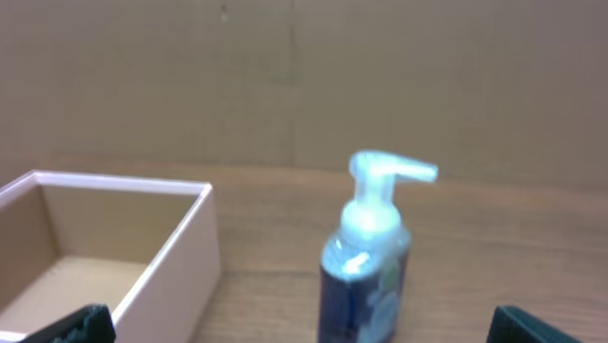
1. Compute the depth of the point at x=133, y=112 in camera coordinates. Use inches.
Its depth is about 25.4 inches.
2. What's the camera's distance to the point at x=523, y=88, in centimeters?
55.1 centimeters, roughly.
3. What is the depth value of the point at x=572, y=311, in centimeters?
It's roughly 36.5 centimeters from the lens.
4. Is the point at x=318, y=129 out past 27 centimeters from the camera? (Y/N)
Y
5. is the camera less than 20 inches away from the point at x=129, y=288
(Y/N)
Y
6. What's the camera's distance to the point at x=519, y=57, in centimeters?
About 53.5 centimeters from the camera.
